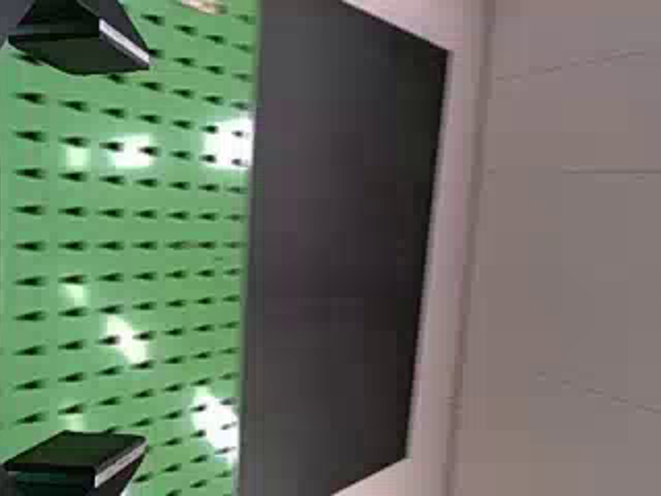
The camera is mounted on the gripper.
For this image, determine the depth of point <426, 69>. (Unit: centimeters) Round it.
Looks like 115 centimeters.
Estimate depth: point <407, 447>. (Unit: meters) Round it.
Roughly 1.34 meters from the viewpoint.
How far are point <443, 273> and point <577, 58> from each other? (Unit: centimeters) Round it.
It comes to 71 centimeters.
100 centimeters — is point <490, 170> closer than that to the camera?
Nope
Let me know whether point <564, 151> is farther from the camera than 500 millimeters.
Yep
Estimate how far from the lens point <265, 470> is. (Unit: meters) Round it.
Roughly 1.02 meters.
